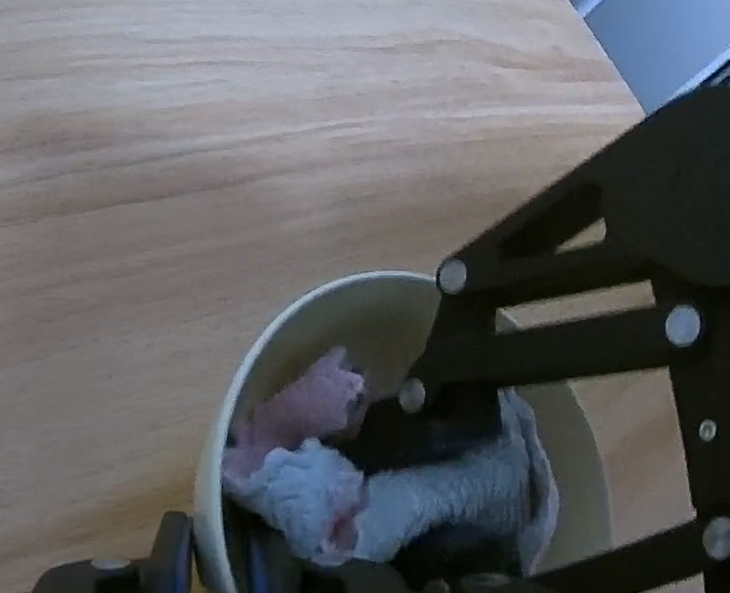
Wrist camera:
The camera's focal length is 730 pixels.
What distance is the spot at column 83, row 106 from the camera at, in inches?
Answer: 9.4
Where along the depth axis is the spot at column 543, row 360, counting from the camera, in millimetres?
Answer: 146
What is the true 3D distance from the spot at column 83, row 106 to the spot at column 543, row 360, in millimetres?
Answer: 184
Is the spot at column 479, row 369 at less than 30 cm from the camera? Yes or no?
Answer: yes
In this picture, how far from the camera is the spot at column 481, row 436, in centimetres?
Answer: 17.2
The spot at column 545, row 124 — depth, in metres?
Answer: 0.387
